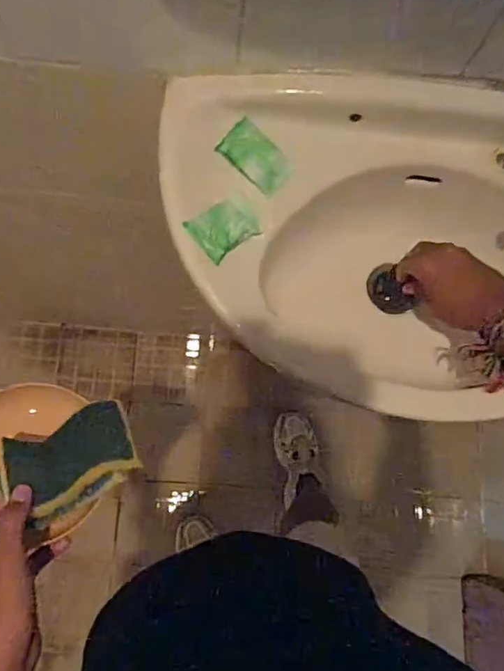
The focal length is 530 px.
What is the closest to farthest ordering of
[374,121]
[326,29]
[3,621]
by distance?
[3,621] → [326,29] → [374,121]

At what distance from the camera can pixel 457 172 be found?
0.548 m

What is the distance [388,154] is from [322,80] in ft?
0.329

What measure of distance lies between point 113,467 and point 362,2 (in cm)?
44.2

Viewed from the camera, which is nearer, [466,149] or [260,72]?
[260,72]

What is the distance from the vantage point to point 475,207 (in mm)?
567

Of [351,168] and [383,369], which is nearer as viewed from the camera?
[351,168]

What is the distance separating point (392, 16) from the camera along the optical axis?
1.493 ft

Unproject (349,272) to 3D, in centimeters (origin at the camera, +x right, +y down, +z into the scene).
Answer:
(11.0, -7.1, 60.5)

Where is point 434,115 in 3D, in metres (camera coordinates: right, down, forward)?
(0.173, -0.208, 0.509)

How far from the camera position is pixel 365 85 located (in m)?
0.490

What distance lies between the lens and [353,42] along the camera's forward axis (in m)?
0.467

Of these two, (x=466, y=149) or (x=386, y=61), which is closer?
(x=386, y=61)

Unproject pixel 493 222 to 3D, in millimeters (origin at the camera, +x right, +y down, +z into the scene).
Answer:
(258, -120, 572)

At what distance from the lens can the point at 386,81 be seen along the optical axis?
1.602 feet

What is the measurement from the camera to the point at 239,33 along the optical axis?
454 mm

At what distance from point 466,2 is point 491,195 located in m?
0.187

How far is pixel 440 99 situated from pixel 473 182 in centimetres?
9.7

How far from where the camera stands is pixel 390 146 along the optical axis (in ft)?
1.738

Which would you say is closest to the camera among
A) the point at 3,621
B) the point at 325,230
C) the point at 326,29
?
the point at 3,621

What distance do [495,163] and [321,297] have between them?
220 mm

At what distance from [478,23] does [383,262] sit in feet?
0.783

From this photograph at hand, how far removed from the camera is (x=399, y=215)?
22.84 inches
